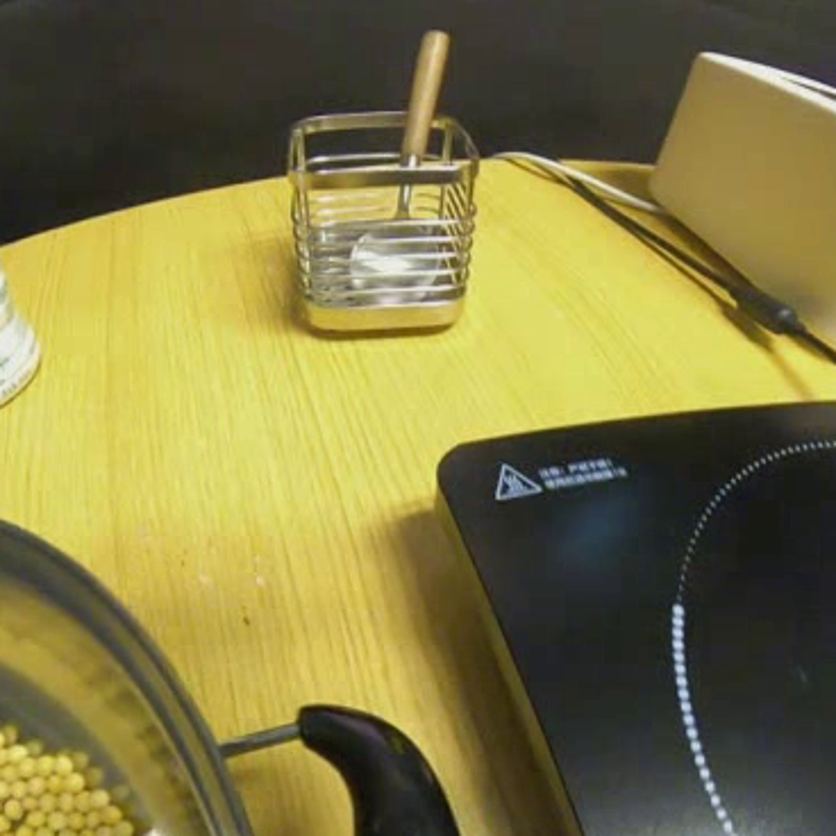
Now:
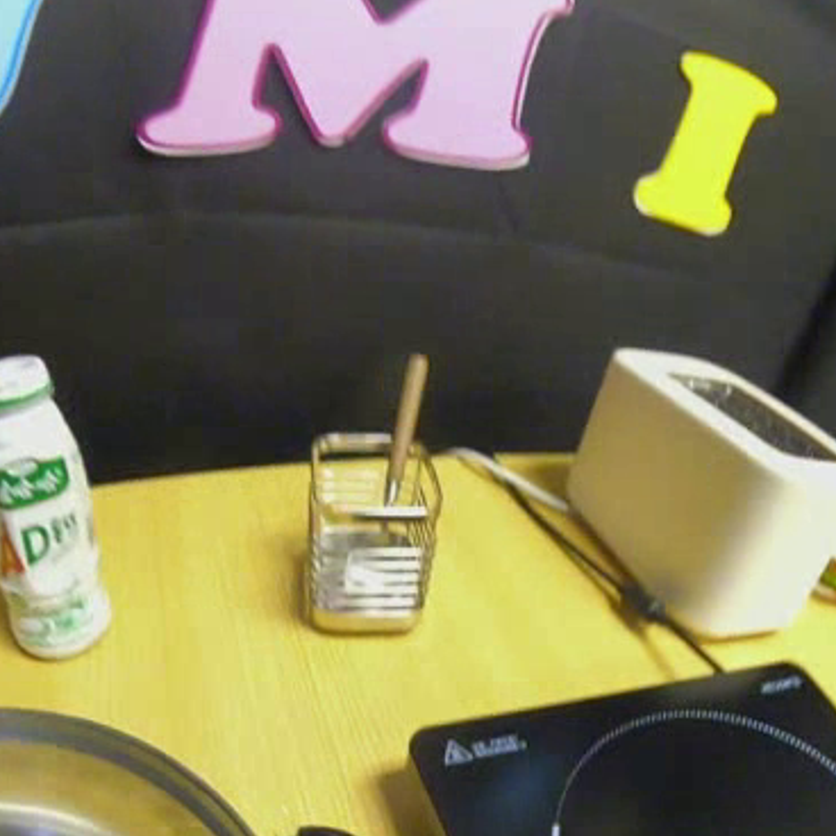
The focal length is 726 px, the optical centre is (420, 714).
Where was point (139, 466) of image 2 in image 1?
[93, 208]
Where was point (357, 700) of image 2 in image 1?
[369, 417]
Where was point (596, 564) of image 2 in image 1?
[700, 266]
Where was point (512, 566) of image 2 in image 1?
[585, 260]
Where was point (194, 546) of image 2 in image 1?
[154, 268]
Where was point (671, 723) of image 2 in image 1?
[829, 456]
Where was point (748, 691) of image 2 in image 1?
out of view
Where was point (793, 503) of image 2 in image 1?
out of view
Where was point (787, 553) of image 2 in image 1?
out of view
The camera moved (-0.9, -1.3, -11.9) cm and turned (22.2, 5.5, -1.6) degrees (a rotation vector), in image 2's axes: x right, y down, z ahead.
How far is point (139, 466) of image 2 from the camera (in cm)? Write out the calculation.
Same point in image 1: (93, 208)
Lens distortion: too large to triangulate
Depth ≈ 61.3 cm
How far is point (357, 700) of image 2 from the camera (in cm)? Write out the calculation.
Same point in image 1: (369, 417)
Lens distortion: too large to triangulate
Depth ≈ 41.4 cm
